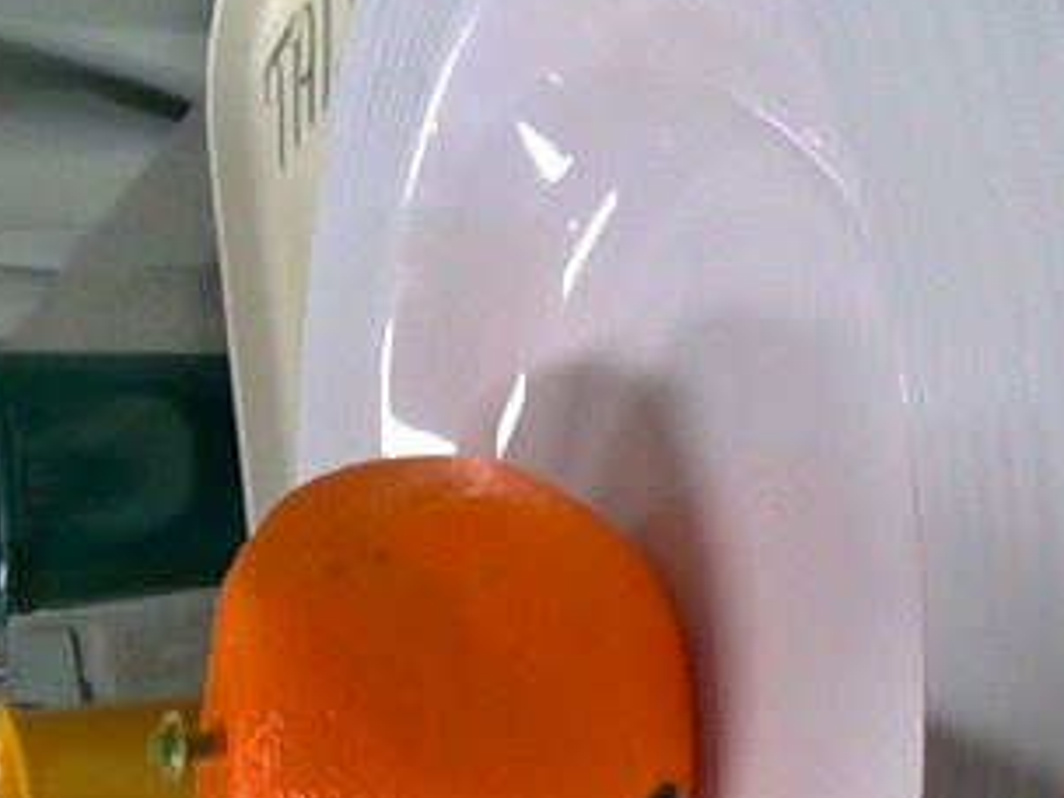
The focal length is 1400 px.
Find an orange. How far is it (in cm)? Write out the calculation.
Location: (449, 705)
Edge pixels: (211, 745), (691, 745)
Apparent size = 691 - 211 = 480 px
Physical size: about 5.9 cm
Distance from the camera = focal length * physical size / apparent size = 1400 * 5.9 / 480 = 17.2 cm
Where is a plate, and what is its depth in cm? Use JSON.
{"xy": [747, 215], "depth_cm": 16.5}
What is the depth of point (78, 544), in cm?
35.3
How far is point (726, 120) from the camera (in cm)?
16.3
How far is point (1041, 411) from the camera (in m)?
0.078
